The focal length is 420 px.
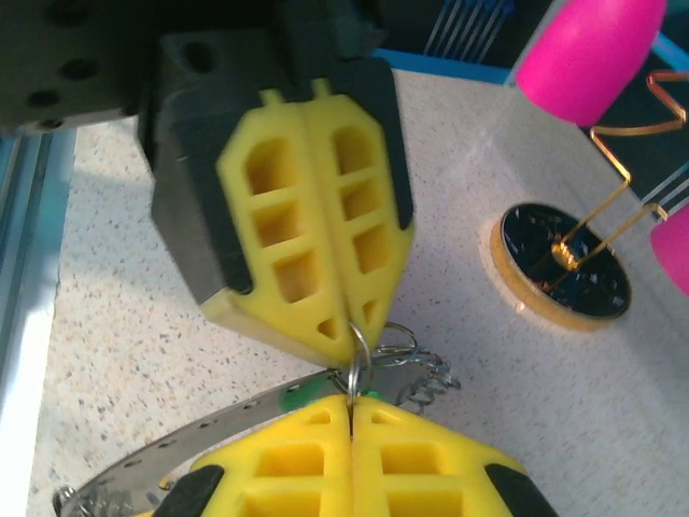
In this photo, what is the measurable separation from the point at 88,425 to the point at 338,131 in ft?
0.806

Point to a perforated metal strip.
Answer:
(205, 436)

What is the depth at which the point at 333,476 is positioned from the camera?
61 mm

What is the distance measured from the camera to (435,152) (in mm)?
523

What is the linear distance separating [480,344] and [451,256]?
0.095 metres

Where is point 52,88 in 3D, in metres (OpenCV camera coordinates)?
(-0.058, -0.034, 0.082)

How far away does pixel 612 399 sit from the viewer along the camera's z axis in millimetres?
372

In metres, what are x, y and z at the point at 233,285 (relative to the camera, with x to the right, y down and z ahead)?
(-0.022, 0.004, 0.081)

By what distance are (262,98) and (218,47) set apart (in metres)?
0.012

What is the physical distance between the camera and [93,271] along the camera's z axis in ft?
0.988

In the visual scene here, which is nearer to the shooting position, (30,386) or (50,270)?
(30,386)

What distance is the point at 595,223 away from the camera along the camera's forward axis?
53.3cm

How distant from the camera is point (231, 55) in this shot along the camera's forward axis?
82 millimetres

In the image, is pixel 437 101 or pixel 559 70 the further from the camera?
pixel 437 101

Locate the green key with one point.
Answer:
(307, 389)

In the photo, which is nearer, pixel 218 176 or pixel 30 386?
pixel 218 176

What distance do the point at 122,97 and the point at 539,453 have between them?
353 millimetres

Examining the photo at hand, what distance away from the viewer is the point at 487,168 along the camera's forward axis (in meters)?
0.535

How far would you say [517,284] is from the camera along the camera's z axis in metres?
0.409
